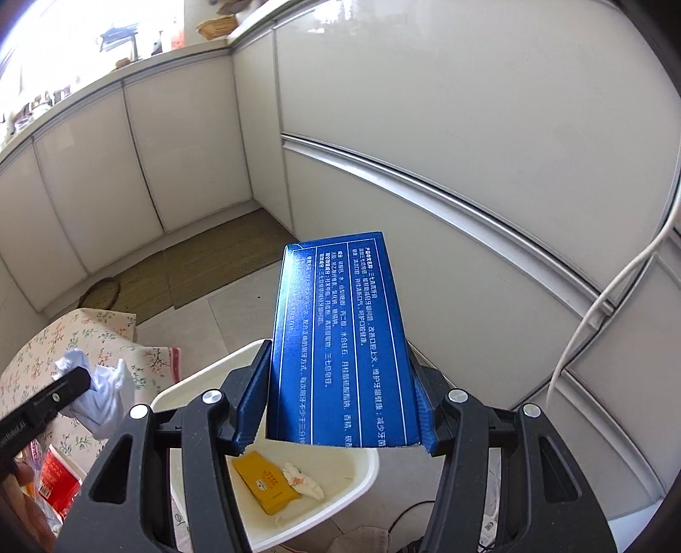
- check: width of the blue box < 2 cm?
- no
- Tell me the distance from the viewpoint to the white bin. Use cm. Tell me briefly.
- I'd estimate 37.0 cm.
